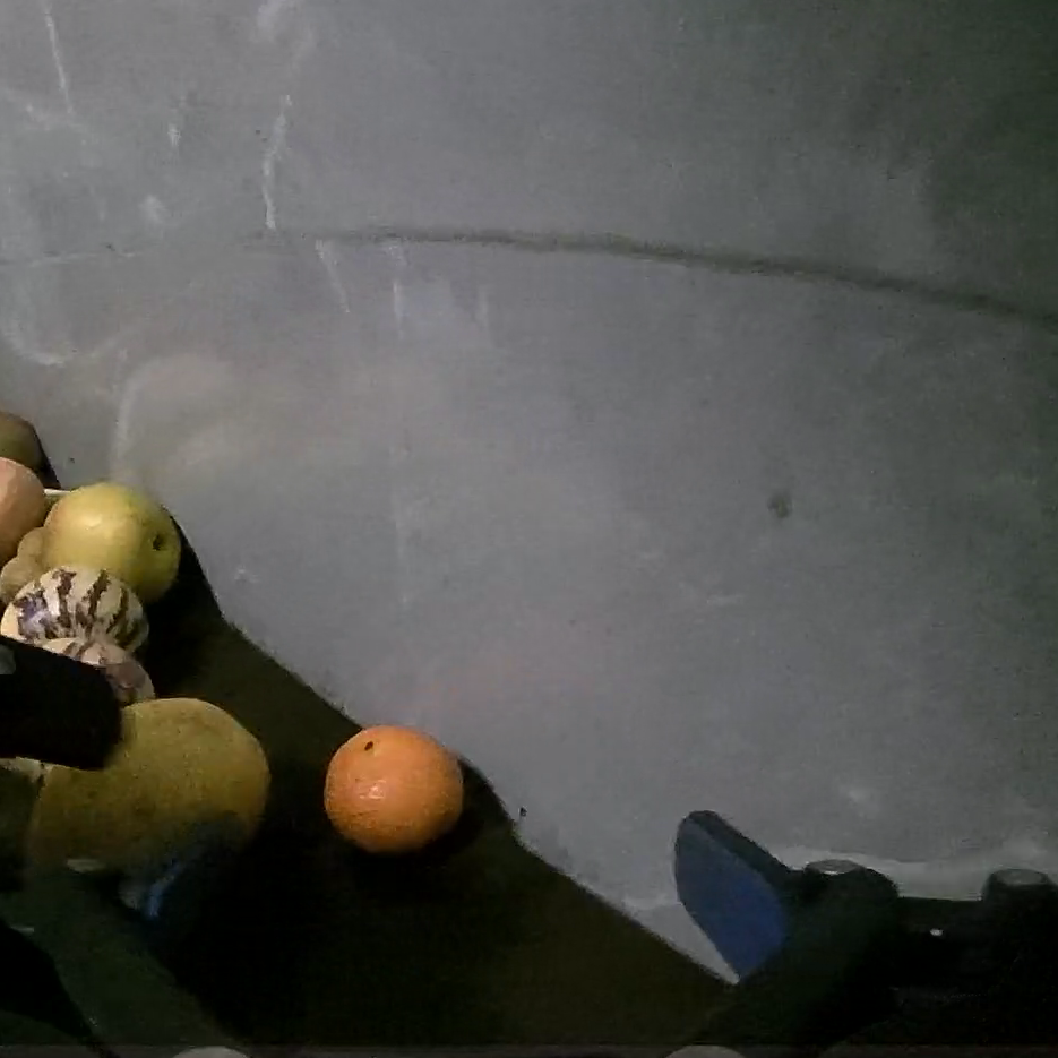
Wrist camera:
- Distance of the small orange seen at (395, 788) from the lens?
- 19cm.
- Determine whether the small orange seen at (395, 788) is narrower than 1.4cm. Answer yes or no.
- No.
